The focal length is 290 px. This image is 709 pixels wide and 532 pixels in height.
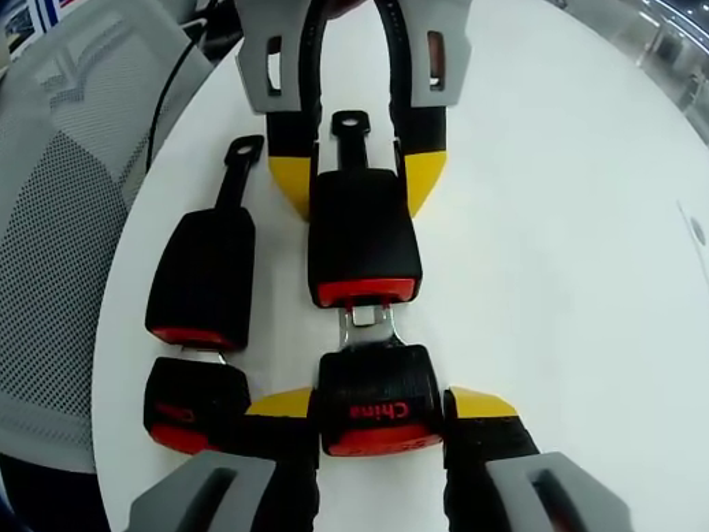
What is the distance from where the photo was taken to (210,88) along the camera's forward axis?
0.247m

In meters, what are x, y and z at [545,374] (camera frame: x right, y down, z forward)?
(0.105, 0.060, 0.128)

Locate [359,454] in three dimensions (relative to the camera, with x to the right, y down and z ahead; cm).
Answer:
(0.1, 7.9, 10.3)

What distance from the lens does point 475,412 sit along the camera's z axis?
0.084 metres

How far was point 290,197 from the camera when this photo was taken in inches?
5.48

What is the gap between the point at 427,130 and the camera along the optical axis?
11.5cm

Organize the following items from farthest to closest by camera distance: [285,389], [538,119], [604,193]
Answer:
[538,119]
[604,193]
[285,389]

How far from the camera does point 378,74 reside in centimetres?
23.2

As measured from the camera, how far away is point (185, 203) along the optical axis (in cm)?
18.0

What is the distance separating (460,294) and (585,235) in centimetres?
11.8

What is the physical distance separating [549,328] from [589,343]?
0.117ft

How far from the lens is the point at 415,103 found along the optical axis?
105mm

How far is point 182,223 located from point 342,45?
276 millimetres

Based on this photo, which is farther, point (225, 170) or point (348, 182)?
point (225, 170)

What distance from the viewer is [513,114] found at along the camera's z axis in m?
0.211

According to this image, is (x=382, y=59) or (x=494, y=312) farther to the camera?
(x=382, y=59)

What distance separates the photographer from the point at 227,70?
26.2 cm

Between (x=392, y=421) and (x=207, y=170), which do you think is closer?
(x=392, y=421)

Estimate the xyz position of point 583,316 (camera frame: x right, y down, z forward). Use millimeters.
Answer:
(145, 32, 140)

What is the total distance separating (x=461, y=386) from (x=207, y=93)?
0.344 meters

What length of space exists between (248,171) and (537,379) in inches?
8.62

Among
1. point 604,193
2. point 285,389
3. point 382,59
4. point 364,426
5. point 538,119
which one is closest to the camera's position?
point 364,426

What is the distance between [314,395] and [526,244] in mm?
152
